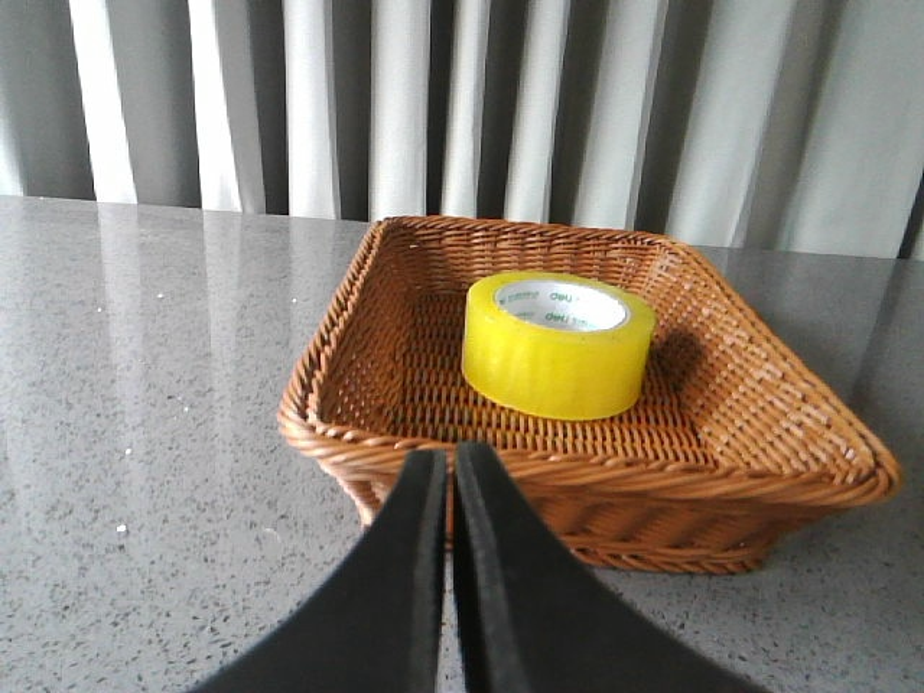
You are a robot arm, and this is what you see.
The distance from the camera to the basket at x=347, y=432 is 0.27 m.
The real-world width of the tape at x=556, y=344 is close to 0.11 m.
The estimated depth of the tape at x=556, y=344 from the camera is 0.38 m.
